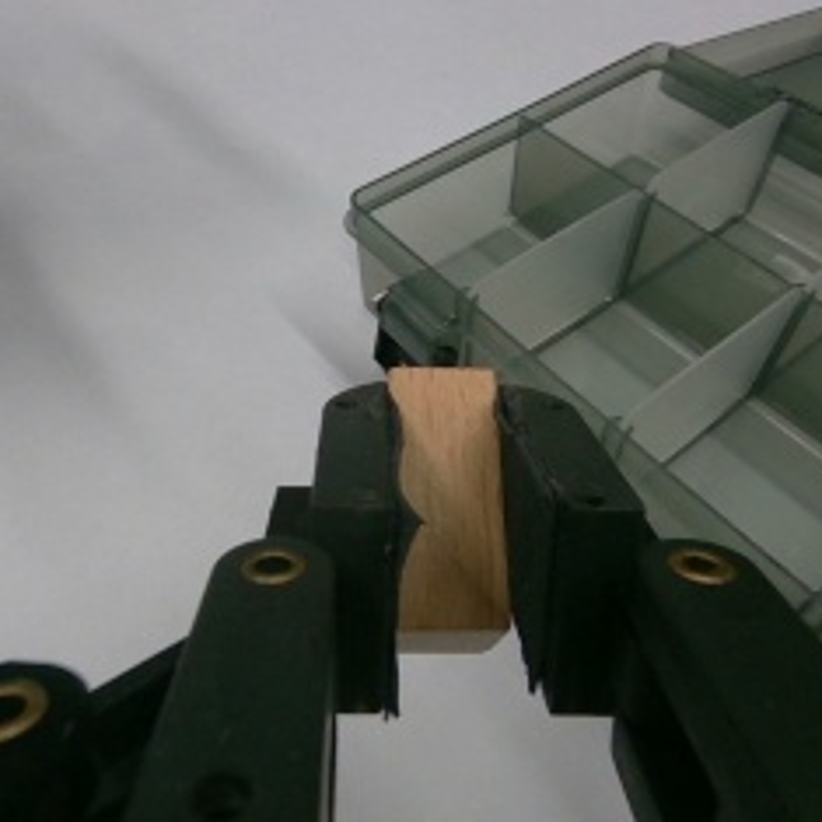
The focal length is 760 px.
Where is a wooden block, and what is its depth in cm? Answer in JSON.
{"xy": [452, 589], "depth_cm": 8.7}
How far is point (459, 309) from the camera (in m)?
0.182
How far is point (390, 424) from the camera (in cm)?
8.9
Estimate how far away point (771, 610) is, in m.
0.062
